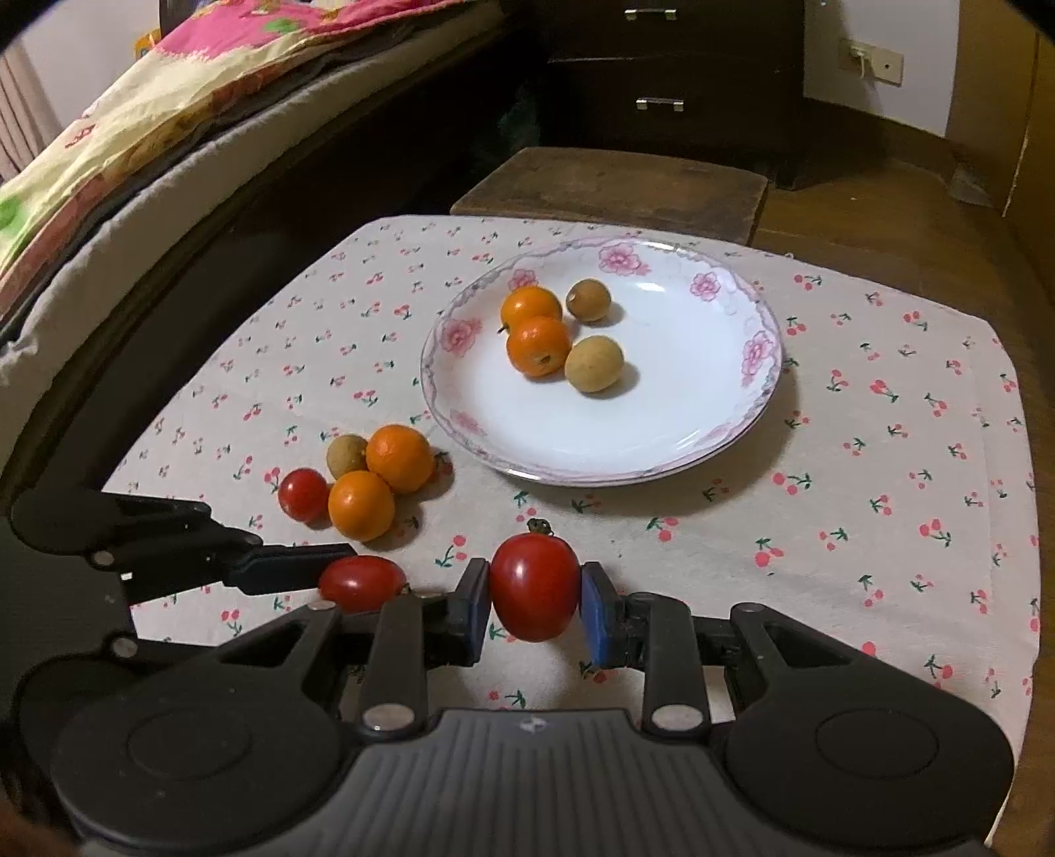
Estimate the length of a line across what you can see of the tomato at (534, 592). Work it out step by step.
True size: about 3.2 cm
Edge pixels: (534, 532), (534, 641)
Size in the image = 641 - 532 = 109 px
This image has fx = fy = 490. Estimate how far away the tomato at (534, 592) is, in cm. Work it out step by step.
Depth = focal length * true size / size in the image = 490 * 3.2 / 109 = 14.4 cm
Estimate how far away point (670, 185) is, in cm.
38.7
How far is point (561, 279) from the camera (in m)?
0.300
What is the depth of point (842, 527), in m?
0.189
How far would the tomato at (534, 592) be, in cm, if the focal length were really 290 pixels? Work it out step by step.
Depth = focal length * true size / size in the image = 290 * 3.2 / 109 = 8.5 cm
